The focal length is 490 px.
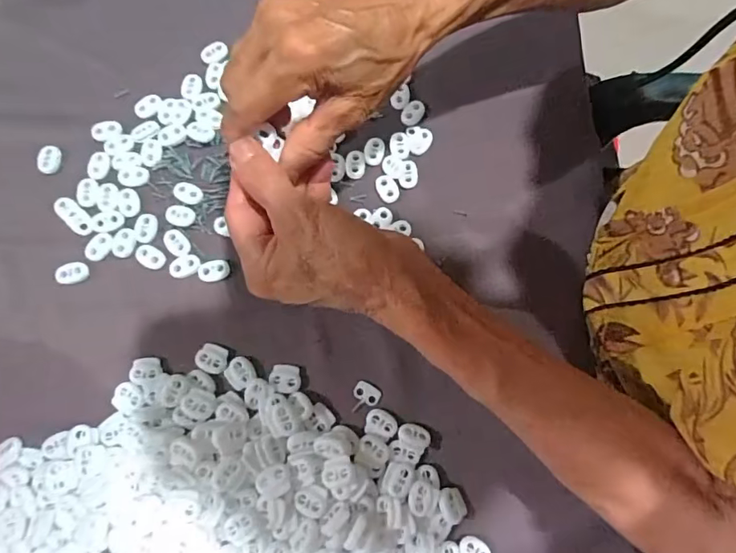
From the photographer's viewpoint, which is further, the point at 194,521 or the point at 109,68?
the point at 109,68

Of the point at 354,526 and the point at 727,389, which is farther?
the point at 354,526

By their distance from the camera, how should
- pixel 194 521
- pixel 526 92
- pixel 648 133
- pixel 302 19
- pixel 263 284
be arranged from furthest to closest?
pixel 648 133, pixel 526 92, pixel 194 521, pixel 263 284, pixel 302 19

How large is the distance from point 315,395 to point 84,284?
0.613ft

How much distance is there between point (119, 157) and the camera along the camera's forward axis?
0.385m

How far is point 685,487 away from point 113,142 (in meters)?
0.434

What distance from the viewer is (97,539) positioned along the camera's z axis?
31.3 centimetres

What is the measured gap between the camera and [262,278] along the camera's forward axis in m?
0.253

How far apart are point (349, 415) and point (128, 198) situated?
0.756ft

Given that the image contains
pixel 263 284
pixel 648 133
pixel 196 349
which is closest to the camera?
pixel 263 284

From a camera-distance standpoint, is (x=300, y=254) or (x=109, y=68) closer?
(x=300, y=254)

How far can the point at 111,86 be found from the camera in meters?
0.403

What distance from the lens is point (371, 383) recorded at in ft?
1.148

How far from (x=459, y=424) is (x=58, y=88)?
0.408 meters

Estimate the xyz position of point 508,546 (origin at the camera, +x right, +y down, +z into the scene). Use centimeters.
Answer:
(9.3, 17.8, 32.1)

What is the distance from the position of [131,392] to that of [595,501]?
11.75 inches

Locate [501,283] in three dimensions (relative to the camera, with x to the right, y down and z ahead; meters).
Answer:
(0.101, 0.005, 0.367)

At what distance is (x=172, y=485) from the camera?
0.311m

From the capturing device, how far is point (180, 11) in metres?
0.427

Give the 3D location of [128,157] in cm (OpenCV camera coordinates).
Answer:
(-18.3, -9.1, 38.6)

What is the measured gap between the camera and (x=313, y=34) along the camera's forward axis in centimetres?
22.2

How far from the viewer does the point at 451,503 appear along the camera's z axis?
0.323 metres

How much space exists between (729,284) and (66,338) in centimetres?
42.1
